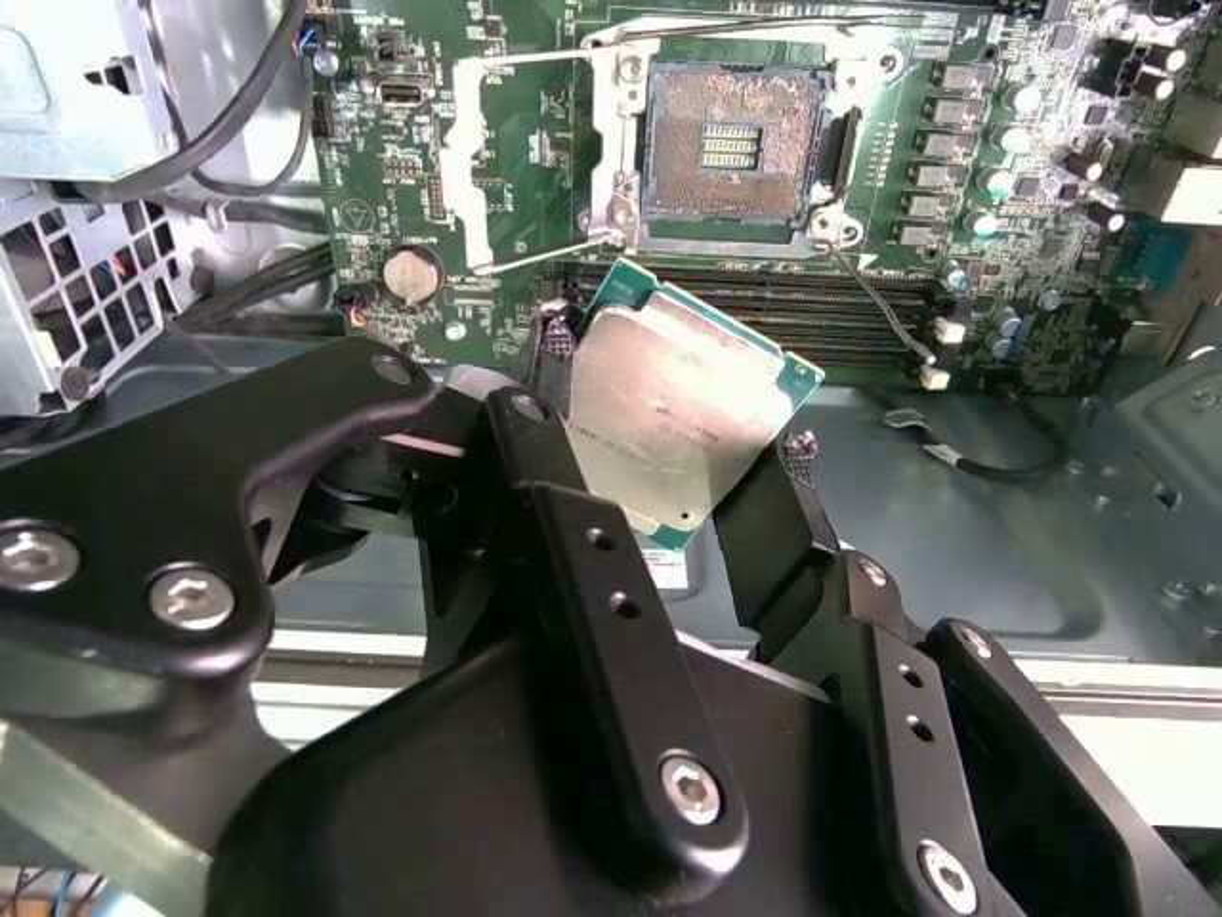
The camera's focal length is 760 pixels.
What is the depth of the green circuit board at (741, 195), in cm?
26.9
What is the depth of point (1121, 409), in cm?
25.5
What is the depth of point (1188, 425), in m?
0.23
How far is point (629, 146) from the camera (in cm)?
25.1
